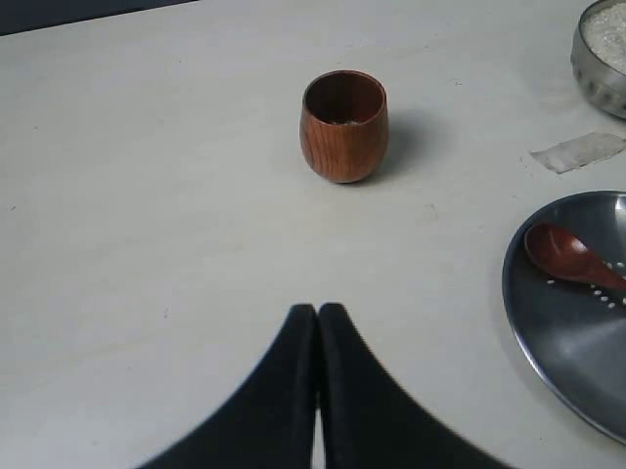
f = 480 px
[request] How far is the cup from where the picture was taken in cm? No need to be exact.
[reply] 38 cm
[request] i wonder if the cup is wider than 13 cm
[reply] no
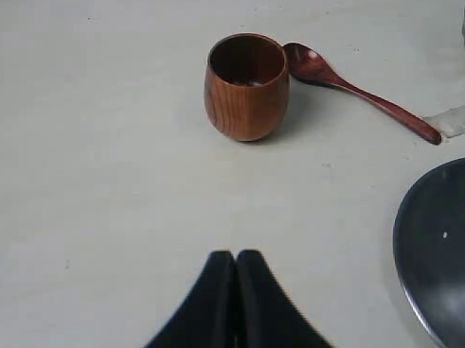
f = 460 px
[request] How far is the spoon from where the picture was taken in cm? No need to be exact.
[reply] 47 cm
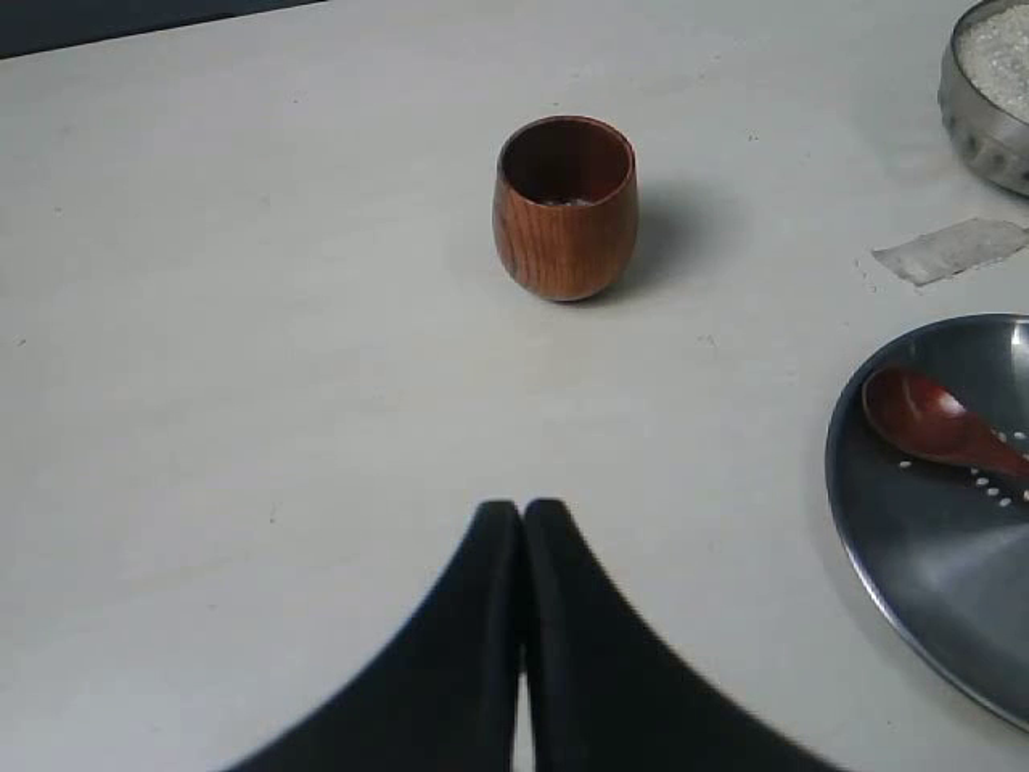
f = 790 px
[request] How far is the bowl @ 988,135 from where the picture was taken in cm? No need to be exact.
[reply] 44 cm
